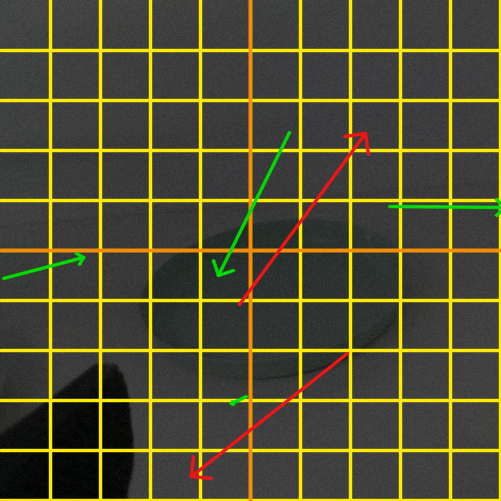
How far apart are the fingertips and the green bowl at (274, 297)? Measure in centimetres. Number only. 36.6
